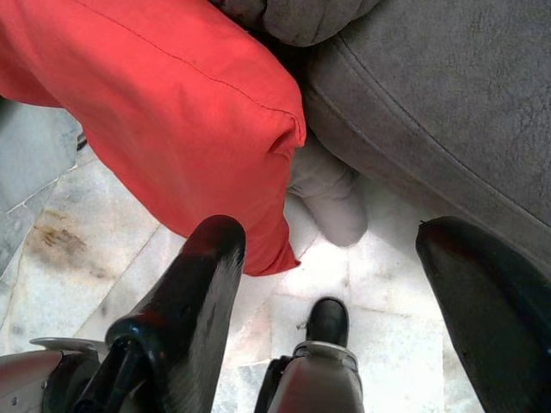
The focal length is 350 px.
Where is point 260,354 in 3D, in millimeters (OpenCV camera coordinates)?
(-28, 284, 652)

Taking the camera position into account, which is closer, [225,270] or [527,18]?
[225,270]

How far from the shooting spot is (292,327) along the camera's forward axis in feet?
2.114

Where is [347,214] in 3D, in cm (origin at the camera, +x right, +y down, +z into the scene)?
(11.2, 1.9, 54.6)

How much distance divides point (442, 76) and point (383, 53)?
4.1 cm

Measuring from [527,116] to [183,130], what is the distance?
0.661 ft

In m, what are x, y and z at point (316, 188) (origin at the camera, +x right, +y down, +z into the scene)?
(0.060, -0.020, 0.513)

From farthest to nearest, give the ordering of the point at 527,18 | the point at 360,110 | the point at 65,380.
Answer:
the point at 65,380 > the point at 360,110 > the point at 527,18

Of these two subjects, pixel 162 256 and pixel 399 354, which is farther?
pixel 162 256

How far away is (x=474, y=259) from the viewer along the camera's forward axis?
3.01 inches

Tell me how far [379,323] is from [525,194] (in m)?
0.434

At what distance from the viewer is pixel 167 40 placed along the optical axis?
0.164m

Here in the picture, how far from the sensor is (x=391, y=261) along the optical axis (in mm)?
617

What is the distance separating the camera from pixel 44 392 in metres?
0.312

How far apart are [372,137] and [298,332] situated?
470 mm

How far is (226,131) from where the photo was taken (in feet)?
0.502

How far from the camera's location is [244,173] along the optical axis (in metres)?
0.172

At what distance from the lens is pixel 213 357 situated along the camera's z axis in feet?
0.246

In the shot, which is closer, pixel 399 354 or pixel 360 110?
pixel 360 110

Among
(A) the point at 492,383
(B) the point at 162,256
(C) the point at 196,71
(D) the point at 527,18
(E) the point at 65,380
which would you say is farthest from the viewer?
(B) the point at 162,256

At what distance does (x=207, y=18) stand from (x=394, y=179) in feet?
0.700

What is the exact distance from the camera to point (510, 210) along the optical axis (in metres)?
0.250

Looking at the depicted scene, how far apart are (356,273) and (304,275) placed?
3.76 inches
